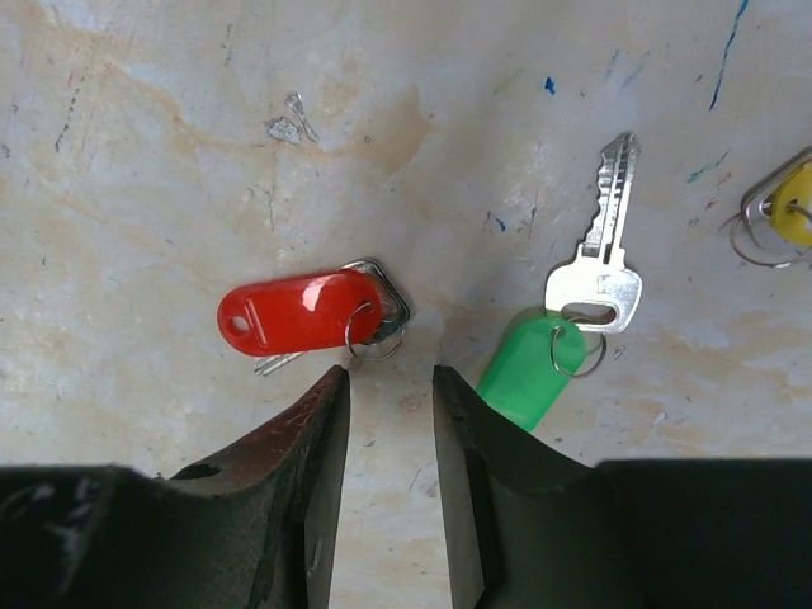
Input: If a tool sits on the left side of the yellow key at 791,222 in the camera's view and pushes it sideways, will the yellow key at 791,222 move away from the gripper?
Output: yes
Input: If someone looked at this image through the back of the sheet, on which side of the red key at 297,314 would they see the green key at 520,386, left or right?
Output: left
Input: Someone named the side of the yellow key at 791,222 that the green key at 520,386 is on and got it right. Which side did they name, right or left?
Output: left
